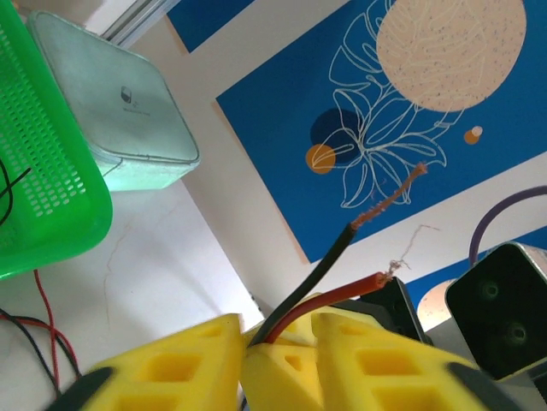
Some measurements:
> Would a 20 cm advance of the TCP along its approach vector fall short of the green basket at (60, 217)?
yes
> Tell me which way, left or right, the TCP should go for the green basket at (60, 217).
left
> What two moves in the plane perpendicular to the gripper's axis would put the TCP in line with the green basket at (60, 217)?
left: 24.2 cm, down: 10.2 cm
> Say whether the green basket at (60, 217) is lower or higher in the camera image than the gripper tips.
higher
